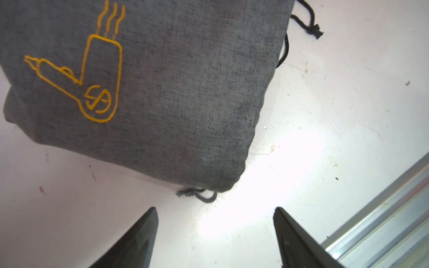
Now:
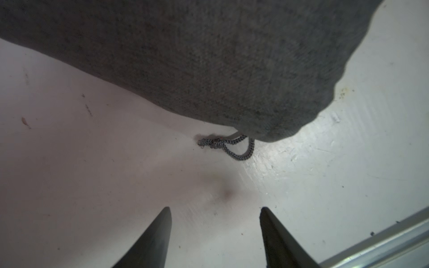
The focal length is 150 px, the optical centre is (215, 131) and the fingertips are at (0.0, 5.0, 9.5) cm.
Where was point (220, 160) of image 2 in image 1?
[194, 205]
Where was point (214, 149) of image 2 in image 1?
[188, 197]
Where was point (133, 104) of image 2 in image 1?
[127, 171]
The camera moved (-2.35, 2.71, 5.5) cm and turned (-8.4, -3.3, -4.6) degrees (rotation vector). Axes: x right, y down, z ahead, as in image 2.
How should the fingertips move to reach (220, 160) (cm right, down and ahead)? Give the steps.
Match in image 1: (194, 205)
Lens distortion: small
Without the rotation = (194, 205) rotated by (8.4, 3.3, 4.6) degrees = (199, 178)
Shift in x = 199 − 220 = -21 px
Pixels from centre = 199 − 215 = -16 px
Depth = (focal length × move right − pixels from centre × move ahead) ÷ shift = (150 × (-2.35) − (-16) × 5.5) ÷ (-21) = (-352.5 − (-88)) ÷ (-21) = -264.5 ÷ (-21) = 12.6 cm
Right of the camera ≈ 0.5 cm
Down from the camera ≈ 2.3 cm
Offset = (right, down, depth) − fingertips = (0.5, 2.3, 12.6) − (0.0, 5.0, 9.5) = (0.5, -2.7, 3.1) cm
Is that point where the fingertips would close? no
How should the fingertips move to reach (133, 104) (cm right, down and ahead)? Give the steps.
Match in image 1: (127, 171)
Lens distortion: small, but non-square pixels can throw off triangulation
Estimated depth ≈ 12.1 cm
Right of the camera ≈ -6.6 cm
Down from the camera ≈ -2.0 cm
Offset = (right, down, depth) − fingertips = (-6.6, -2.0, 12.1) − (0.0, 5.0, 9.5) = (-6.6, -7.0, 2.6) cm
Is that point where the fingertips would close? no
